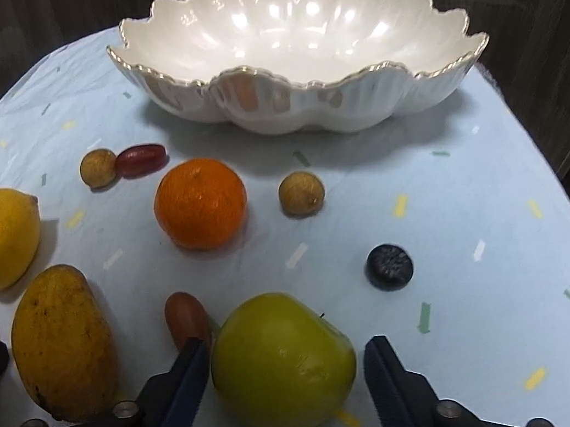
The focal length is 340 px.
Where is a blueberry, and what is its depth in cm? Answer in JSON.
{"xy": [389, 264], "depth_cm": 14.6}
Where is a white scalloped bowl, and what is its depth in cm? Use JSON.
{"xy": [267, 53], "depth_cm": 27.5}
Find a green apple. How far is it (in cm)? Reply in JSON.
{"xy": [282, 368], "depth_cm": 9.2}
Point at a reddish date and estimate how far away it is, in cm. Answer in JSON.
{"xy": [142, 159], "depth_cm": 19.2}
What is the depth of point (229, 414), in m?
0.121
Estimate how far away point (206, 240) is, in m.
0.150
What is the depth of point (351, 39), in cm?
28.2
